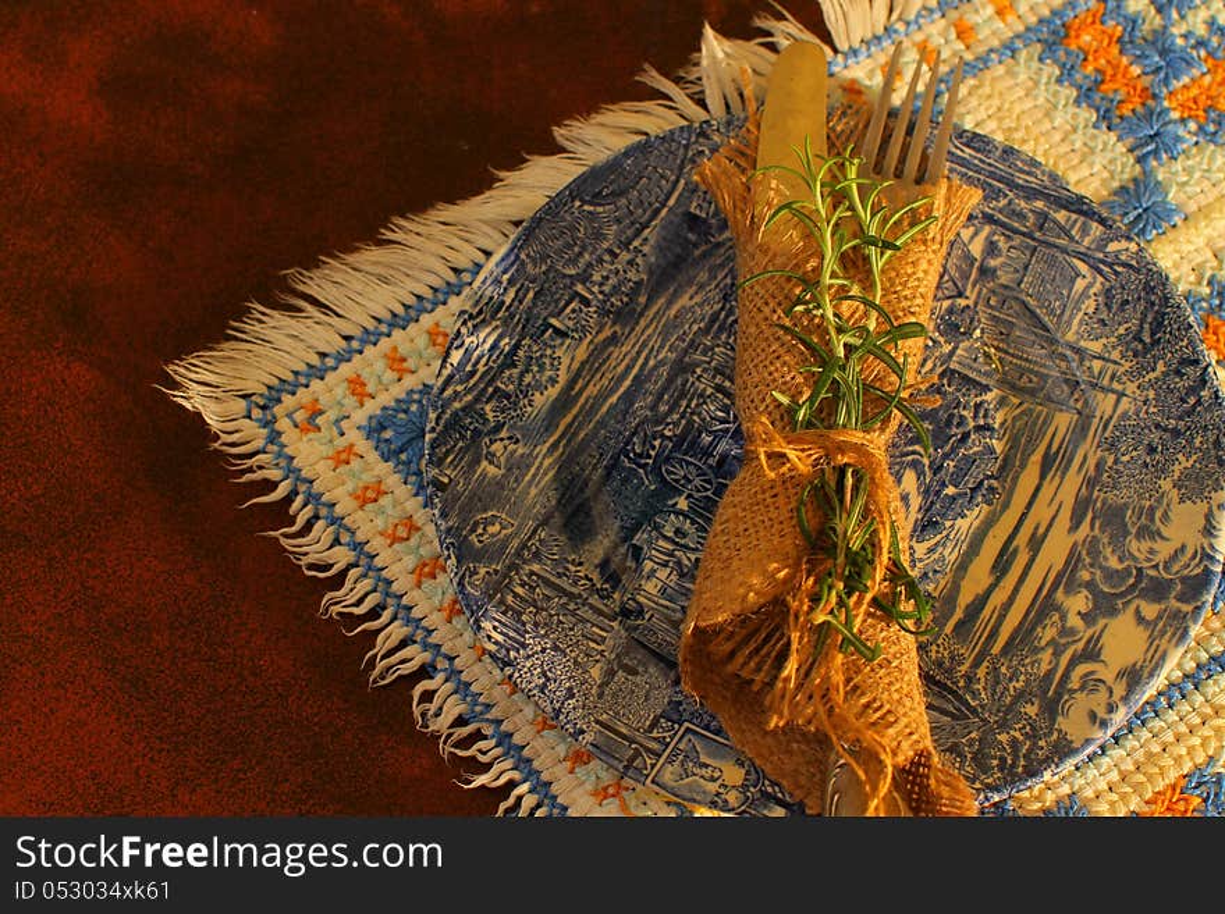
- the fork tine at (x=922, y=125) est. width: 4 mm
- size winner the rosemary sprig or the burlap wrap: the burlap wrap
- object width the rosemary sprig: 34 mm
